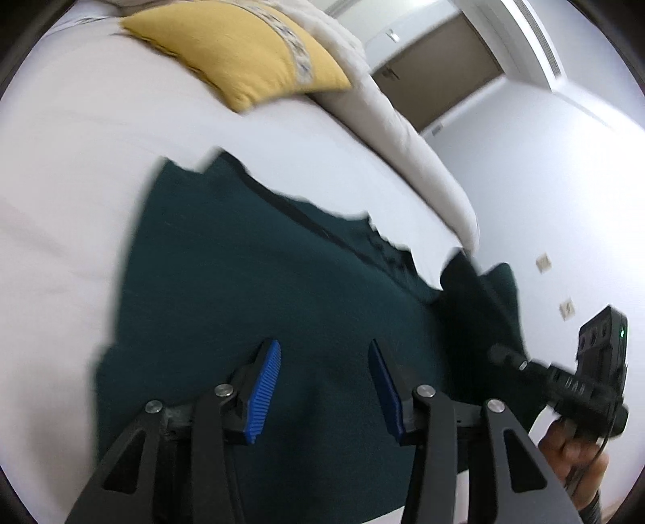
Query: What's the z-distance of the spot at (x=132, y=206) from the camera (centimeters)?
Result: 11.0 centimeters.
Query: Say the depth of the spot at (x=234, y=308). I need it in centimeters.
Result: 12.4 centimeters.
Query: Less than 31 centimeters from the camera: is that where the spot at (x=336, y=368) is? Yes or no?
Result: Yes.
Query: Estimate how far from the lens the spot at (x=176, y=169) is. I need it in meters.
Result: 0.131 meters.
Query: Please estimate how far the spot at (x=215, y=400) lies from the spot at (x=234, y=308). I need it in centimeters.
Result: 6.2 centimeters.
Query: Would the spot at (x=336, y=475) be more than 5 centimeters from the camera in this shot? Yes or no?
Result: Yes.
